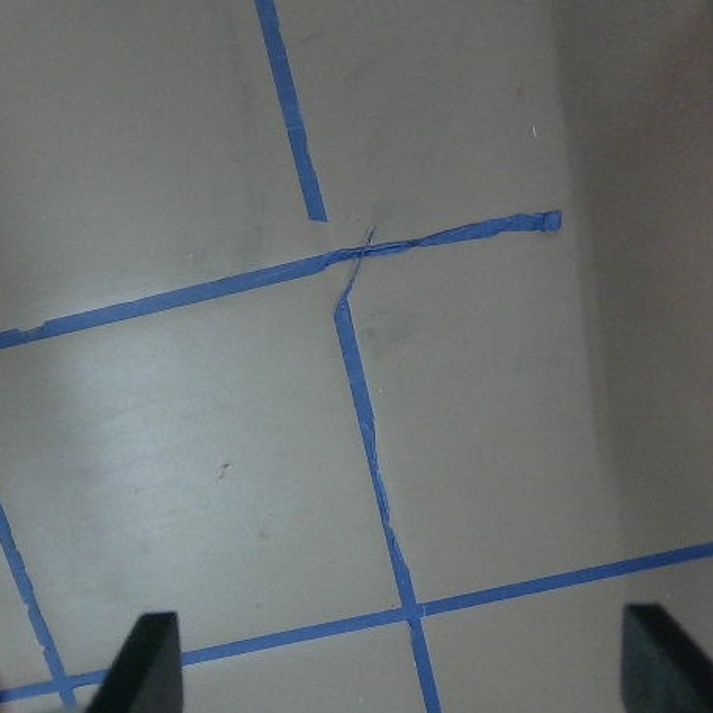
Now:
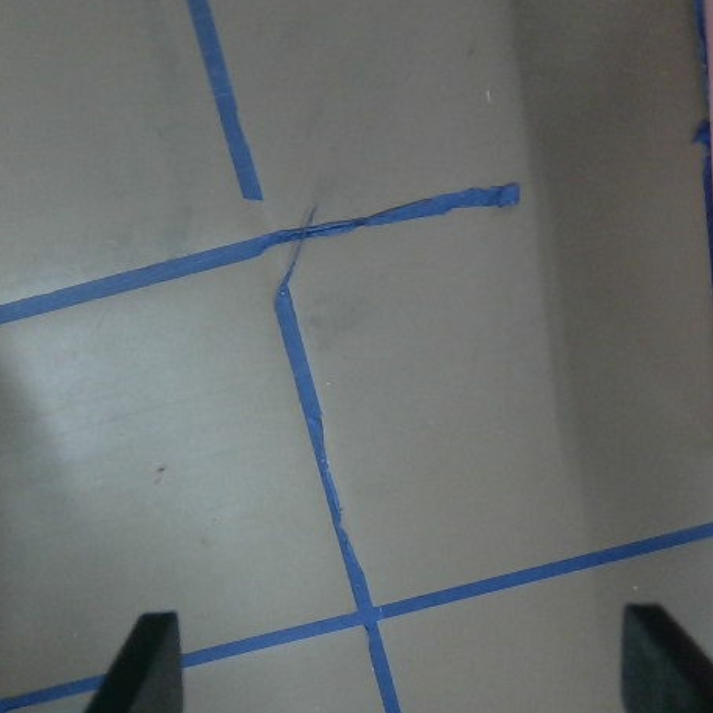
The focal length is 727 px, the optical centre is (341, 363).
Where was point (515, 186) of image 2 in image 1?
[557, 213]
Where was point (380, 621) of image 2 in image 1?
[423, 618]
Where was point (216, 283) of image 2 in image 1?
[282, 296]
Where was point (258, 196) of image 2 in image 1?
[323, 218]
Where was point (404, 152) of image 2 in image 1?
[456, 180]
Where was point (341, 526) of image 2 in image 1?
[389, 525]
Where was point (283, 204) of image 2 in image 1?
[346, 225]
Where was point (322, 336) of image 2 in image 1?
[377, 347]
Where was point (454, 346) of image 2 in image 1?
[498, 358]
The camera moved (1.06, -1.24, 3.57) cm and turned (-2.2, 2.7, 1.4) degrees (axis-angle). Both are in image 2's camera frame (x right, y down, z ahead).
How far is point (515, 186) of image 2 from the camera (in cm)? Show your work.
In image 1: (557, 213)
Lens distortion: small
With the camera's turn undone = (557, 213) rotated by (2.2, -2.7, -1.4) degrees = (518, 181)
Shift in y = 181 - 186 = -5 px, too small to triangulate
Depth ≈ 37.8 cm
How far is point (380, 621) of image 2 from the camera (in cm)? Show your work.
In image 1: (423, 618)
Lens distortion: small
With the camera's turn undone = (423, 618) rotated by (2.2, -2.7, -1.4) degrees = (393, 584)
Shift in y = 584 - 621 = -37 px
Pixels from centre = 584 - 363 = 221 px
Depth = (focal length * move down - pixels from centre * move ahead) / shift = (727 * (-1.24) - 221 * 3.57) / (-37) = (-901.48 - 788.97) / (-37) = -1690.45 / (-37) = 45.7 cm
